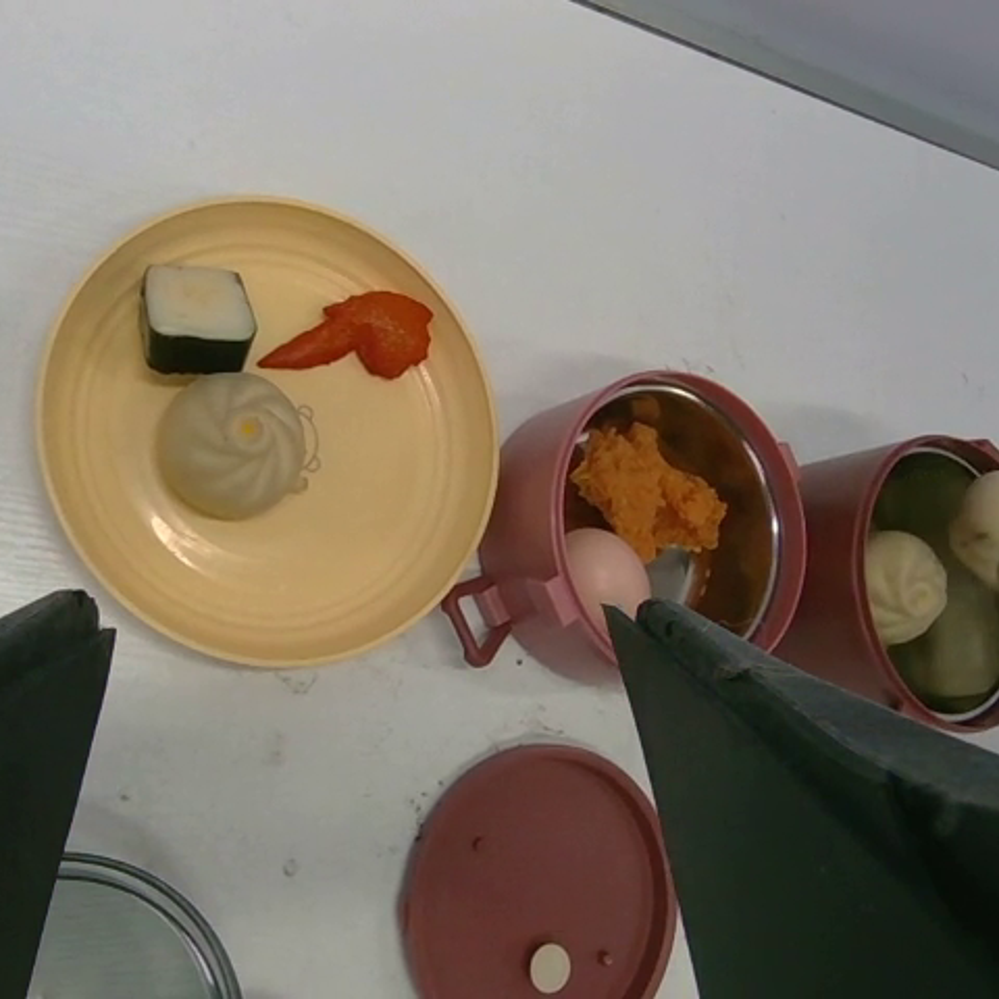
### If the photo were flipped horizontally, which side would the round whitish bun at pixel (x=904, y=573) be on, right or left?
Left.

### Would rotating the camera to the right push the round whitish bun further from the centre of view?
No.

